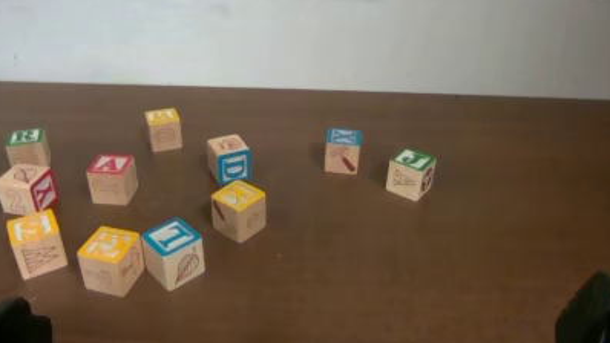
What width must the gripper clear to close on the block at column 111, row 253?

42 millimetres

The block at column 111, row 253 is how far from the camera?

321 millimetres

